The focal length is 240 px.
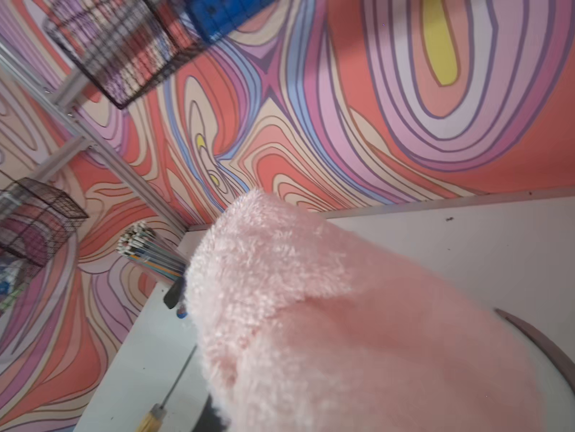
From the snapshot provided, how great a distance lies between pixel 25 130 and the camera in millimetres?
490

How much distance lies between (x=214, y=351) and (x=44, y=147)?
2.479 ft

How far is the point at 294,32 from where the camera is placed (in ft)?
1.12

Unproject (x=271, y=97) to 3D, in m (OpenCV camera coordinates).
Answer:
(-0.030, -0.191, 0.419)

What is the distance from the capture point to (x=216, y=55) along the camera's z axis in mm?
391

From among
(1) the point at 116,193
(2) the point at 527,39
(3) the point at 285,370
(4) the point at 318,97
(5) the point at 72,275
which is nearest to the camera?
(3) the point at 285,370

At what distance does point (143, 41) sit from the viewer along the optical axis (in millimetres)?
379

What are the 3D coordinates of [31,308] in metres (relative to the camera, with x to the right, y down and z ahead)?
(-0.577, 0.195, 0.478)

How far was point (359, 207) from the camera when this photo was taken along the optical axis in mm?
535

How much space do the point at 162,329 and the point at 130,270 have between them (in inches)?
9.06

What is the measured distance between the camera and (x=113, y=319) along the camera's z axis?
0.62 meters

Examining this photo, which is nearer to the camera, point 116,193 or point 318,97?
point 318,97

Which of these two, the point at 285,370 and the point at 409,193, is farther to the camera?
the point at 409,193

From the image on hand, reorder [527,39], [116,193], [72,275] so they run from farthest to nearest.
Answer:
1. [116,193]
2. [72,275]
3. [527,39]

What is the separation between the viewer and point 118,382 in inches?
19.84

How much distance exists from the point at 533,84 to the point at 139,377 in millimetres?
788

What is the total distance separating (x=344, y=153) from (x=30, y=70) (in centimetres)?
72.6

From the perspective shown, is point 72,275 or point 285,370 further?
point 72,275

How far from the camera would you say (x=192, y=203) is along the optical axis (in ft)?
2.34

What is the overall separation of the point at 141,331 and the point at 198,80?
57.0 centimetres

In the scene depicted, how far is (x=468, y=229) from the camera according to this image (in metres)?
0.40

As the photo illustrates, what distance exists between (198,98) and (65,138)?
408 millimetres

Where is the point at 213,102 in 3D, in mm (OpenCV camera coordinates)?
(-146, -205, 456)
